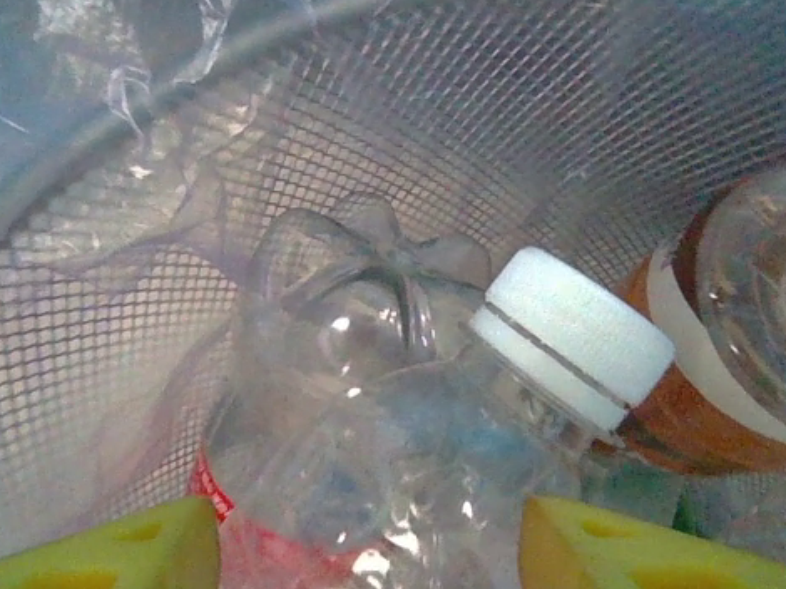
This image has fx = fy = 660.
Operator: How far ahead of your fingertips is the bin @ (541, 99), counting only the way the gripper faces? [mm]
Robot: Approx. 79 millimeters.
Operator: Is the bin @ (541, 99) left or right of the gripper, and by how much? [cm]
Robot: Should be 3.8 centimeters to the right.
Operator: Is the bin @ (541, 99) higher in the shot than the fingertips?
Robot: Yes.
